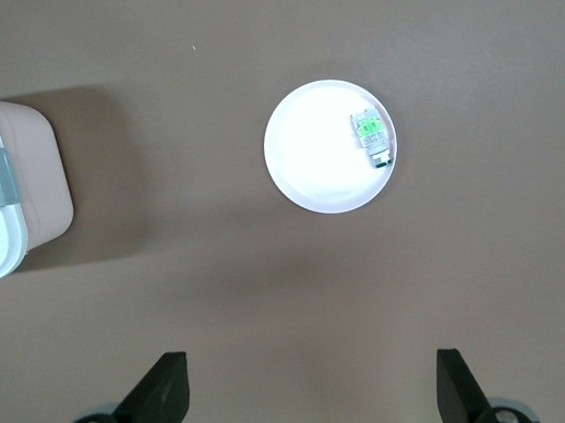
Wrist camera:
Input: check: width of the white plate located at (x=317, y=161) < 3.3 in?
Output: no
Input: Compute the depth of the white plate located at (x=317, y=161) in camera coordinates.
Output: approximately 0.602 m
